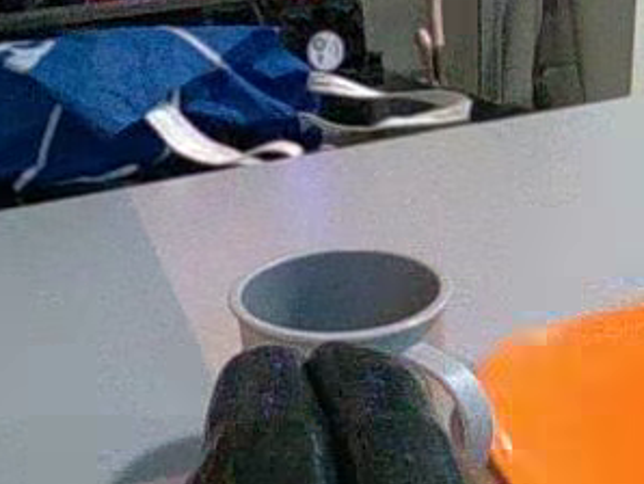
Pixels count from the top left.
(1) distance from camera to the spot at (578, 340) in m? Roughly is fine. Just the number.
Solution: 0.41
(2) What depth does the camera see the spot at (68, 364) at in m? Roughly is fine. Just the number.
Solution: 0.45
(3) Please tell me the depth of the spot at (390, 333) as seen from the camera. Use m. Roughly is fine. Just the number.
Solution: 0.29
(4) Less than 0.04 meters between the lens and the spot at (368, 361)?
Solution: No.
